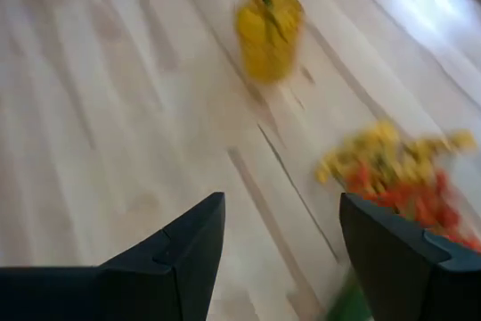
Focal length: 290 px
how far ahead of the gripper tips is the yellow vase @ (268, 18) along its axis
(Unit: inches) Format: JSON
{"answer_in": 8.5}
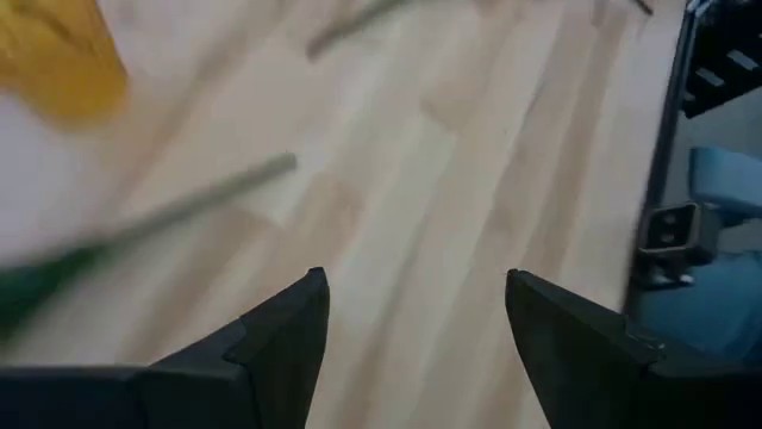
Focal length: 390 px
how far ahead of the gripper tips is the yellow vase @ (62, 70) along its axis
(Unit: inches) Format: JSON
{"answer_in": 4.7}
